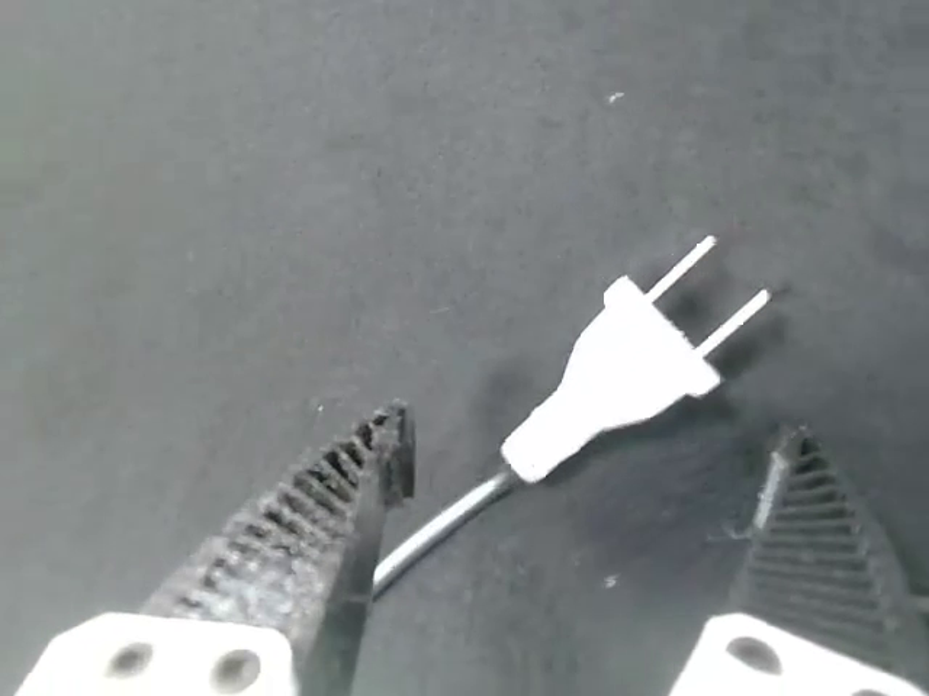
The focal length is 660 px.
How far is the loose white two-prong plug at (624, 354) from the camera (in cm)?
11.8
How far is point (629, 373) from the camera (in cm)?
12.0
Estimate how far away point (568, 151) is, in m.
0.133
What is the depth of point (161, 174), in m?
0.172
